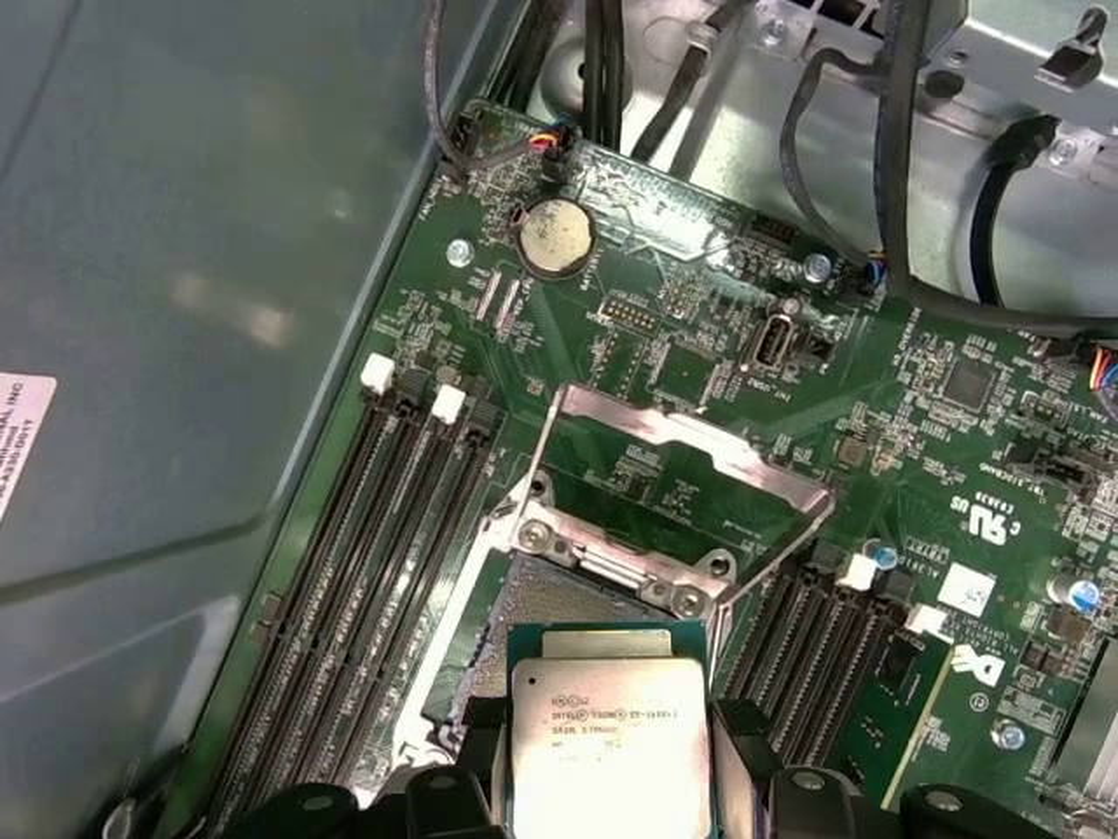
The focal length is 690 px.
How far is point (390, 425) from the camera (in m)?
0.194
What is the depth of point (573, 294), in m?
0.196
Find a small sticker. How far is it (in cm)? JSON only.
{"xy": [968, 589], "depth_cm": 19.2}
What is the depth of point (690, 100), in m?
0.211
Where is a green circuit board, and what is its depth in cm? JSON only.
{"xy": [905, 409], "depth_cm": 19.3}
